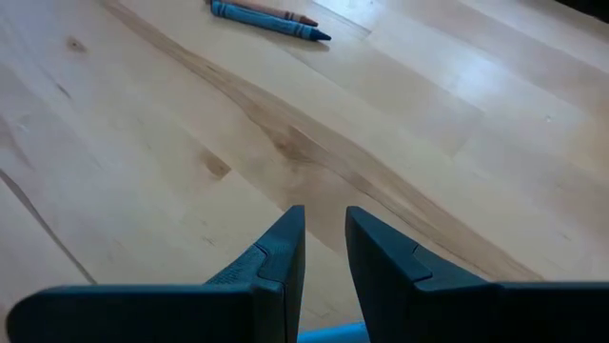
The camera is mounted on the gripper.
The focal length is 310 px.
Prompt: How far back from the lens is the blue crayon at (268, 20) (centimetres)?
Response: about 22.4 cm

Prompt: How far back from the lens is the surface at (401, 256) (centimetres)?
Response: about 7.0 cm

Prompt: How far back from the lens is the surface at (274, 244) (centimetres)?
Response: about 7.5 cm

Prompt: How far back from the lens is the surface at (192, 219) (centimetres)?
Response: about 16.4 cm

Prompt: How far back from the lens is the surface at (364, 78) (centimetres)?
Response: about 20.8 cm

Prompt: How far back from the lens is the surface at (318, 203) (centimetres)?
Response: about 16.9 cm

